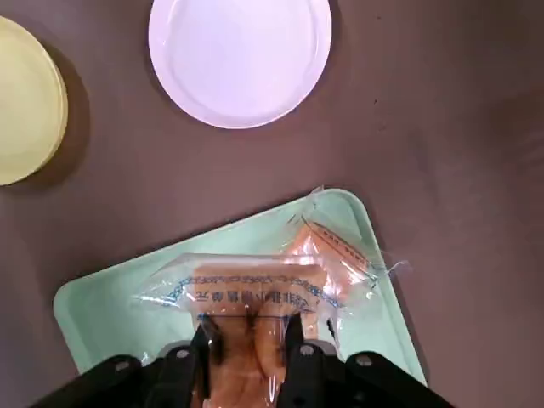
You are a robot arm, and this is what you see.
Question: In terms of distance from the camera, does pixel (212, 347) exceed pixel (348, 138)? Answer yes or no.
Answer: no

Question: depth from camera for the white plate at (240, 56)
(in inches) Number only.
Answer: 13.4

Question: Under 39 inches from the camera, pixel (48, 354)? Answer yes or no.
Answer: yes

